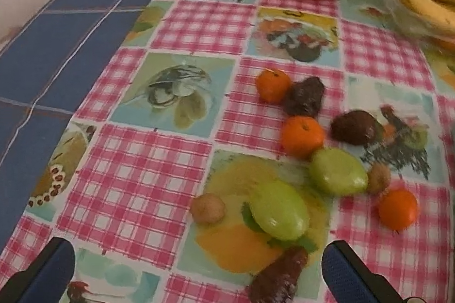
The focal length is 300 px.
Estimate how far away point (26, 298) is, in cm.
6.8
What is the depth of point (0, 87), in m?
0.395
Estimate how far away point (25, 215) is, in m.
0.268
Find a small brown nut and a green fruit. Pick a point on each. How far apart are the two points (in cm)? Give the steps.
Small brown nut: pixel (378, 173), depth ≈ 21.9 cm
Green fruit: pixel (278, 208), depth ≈ 20.9 cm
Gap across the image ≈ 9.7 cm
Depth gap = 21.9 − 20.9 = 1.0 cm
Distance = √(gap across the image² + depth gap²) = √(9.7² + 1.0²) = 9.8 cm
